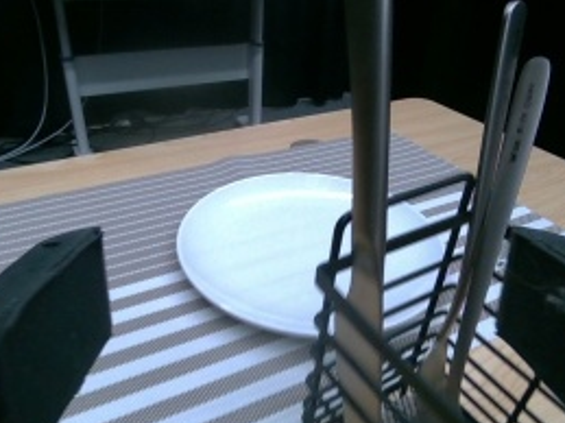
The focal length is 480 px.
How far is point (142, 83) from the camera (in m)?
1.82
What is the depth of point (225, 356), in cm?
28.7
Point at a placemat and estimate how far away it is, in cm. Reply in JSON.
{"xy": [190, 393], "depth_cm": 26.5}
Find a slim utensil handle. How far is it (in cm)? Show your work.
Location: (524, 114)
Opposite edges: (452, 388), (540, 57)
Apparent size = sqrt((540 - 452)**2 + (388 - 57)**2) = 342 px
Physical size ~ 12.7 cm
Depth = focal length * physical size / apparent size = 480 * 12.7 / 342 = 17.8 cm
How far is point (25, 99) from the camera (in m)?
1.86
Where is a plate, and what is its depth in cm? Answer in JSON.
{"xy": [256, 230], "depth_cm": 39.1}
